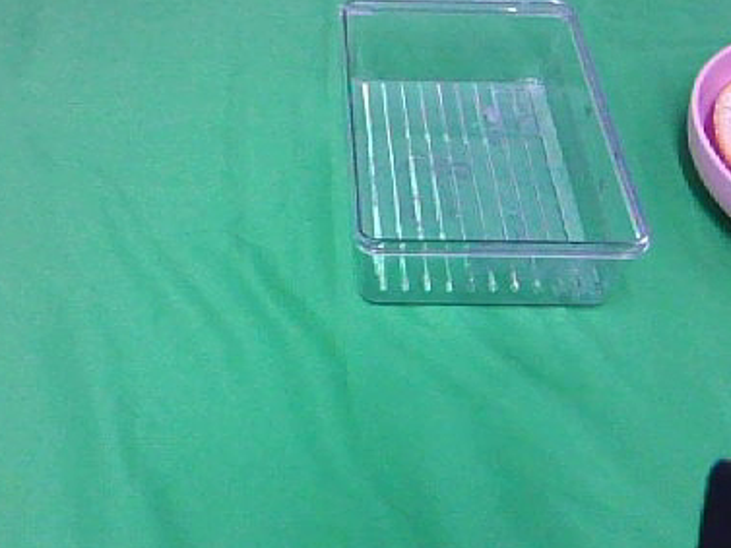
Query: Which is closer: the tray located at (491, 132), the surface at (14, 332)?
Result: surface at (14, 332)
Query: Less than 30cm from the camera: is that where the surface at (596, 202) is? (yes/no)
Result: No
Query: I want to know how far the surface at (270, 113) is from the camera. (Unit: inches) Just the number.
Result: 21.8
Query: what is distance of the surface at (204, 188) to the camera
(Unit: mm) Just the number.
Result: 509
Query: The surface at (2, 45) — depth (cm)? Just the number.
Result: 57.3
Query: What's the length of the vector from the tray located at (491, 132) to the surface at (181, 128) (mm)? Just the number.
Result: 178
